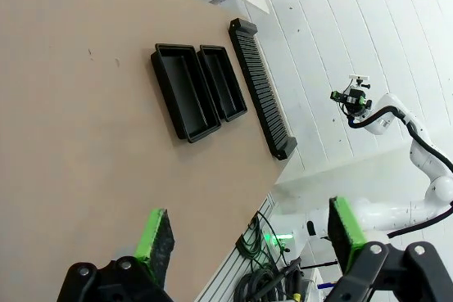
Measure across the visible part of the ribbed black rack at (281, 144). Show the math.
Actual span: about 46.9 cm
Opposite edges: (238, 18), (287, 157)
Span in the image = sqrt((287 - 238)^2 + (157 - 18)^2) = 147 px
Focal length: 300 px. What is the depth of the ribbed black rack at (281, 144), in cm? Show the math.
Depth = focal length * actual span / span in the image = 300 * 46.9 / 147 = 95.7 cm
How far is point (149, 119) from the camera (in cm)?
46.7
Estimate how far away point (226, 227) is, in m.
0.575
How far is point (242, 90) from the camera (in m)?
0.883
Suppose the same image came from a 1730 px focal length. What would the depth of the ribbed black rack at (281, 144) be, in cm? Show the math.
Depth = focal length * actual span / span in the image = 1730 * 46.9 / 147 = 552.0 cm
